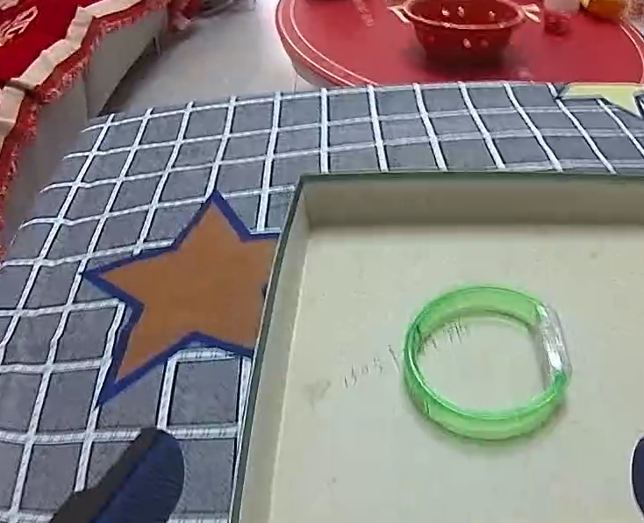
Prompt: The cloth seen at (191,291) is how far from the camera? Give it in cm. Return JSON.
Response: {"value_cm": 29.3}

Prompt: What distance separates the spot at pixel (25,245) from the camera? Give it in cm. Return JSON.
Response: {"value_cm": 34.4}

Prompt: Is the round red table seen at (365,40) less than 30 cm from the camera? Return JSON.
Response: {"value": false}

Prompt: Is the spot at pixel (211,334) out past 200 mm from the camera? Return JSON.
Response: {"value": true}

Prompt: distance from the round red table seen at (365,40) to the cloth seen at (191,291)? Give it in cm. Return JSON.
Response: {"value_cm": 67.4}

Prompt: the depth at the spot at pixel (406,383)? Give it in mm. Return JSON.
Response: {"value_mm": 231}

